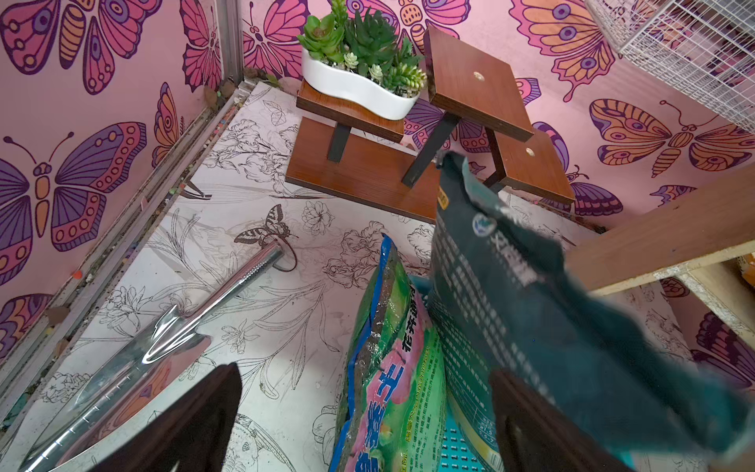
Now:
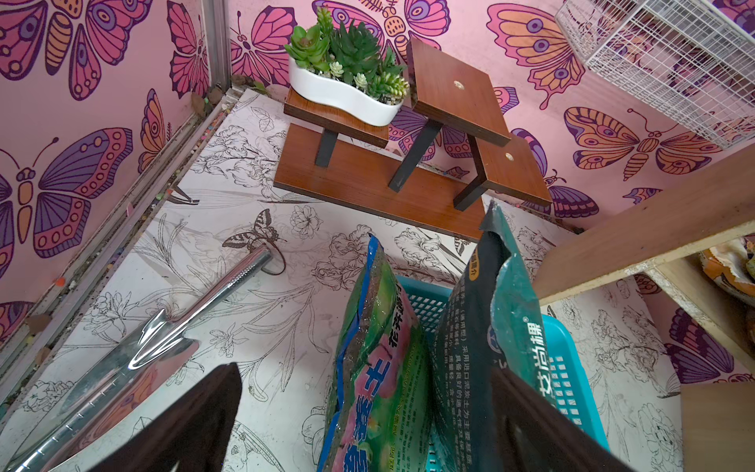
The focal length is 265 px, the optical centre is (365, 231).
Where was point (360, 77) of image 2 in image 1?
[375, 68]
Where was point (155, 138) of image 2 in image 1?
[168, 132]
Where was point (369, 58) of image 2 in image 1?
[385, 48]
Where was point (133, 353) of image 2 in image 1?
[146, 347]
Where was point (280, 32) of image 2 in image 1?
[292, 23]
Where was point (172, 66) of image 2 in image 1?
[184, 59]
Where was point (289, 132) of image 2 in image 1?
[301, 126]
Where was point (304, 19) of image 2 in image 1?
[317, 8]
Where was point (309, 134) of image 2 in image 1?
[321, 128]
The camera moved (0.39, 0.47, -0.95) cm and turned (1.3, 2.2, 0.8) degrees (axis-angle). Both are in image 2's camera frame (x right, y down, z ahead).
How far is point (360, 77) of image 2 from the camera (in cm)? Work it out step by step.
Match in image 1: (375, 68)
Lens distortion: small, but non-square pixels can throw off triangulation
Depth by eye ≈ 32.3 cm
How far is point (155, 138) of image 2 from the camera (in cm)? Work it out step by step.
Match in image 1: (168, 132)
Lens distortion: small
Corrected for the turn = (168, 132) rotated by (-1.3, -2.2, -0.8) degrees = (152, 139)
Disparity in x = 152 − 155 = -3 px, too small to triangulate
Depth by eye ≈ 43.1 cm
